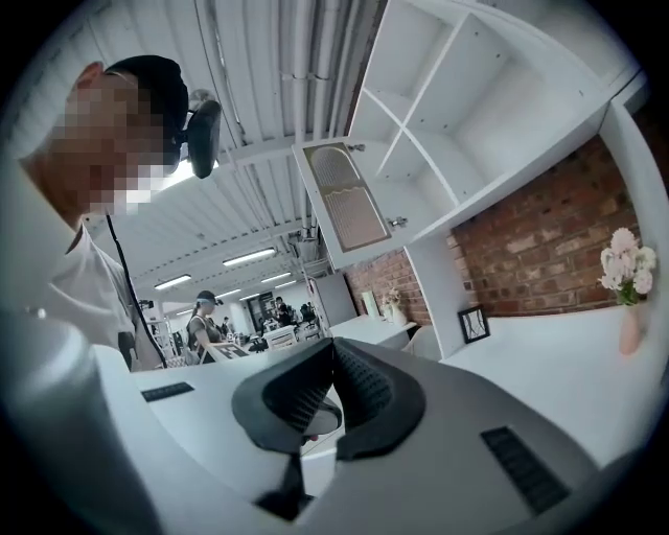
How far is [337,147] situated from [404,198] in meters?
0.39

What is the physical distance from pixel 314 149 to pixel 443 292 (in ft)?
2.73

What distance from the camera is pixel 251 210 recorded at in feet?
8.08

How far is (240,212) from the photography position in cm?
238.1

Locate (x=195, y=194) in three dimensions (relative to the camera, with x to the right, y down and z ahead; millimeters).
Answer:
(-1797, -888, 1569)

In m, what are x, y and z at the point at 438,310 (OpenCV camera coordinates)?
(0.410, 0.188, 0.554)

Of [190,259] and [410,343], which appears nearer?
[410,343]

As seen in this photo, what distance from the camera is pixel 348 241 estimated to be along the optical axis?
0.55 metres

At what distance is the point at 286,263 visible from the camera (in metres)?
3.75

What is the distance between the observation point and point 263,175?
1.86 meters

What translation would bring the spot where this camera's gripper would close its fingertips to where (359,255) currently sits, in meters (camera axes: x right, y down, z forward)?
(0.090, -0.081, 0.441)

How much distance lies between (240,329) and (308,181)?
426.0 cm

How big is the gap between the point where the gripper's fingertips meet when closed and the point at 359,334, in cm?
145.1

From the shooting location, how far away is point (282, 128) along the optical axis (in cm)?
132.4

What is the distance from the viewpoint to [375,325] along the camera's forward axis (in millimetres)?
1475

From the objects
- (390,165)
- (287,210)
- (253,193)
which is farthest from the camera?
(287,210)

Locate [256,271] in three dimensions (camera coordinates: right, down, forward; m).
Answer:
(-1.926, 0.187, 3.668)

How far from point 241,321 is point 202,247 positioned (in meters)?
2.06

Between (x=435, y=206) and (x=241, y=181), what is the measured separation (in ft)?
7.21

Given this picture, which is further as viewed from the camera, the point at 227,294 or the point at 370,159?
the point at 227,294

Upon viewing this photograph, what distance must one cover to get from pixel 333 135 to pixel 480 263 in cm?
165.0

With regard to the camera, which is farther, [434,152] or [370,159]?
[370,159]

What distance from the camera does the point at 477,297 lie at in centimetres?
60.7

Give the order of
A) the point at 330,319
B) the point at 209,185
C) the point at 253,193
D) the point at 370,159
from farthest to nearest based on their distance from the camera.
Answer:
the point at 330,319 > the point at 253,193 > the point at 209,185 > the point at 370,159

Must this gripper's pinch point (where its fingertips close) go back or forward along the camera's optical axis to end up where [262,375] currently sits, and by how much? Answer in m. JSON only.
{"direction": "back", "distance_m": 0.044}

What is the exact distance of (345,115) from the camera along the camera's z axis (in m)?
1.15

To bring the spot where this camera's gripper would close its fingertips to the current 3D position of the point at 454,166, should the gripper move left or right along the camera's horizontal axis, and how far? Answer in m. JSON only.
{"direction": "right", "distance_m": 0.357}
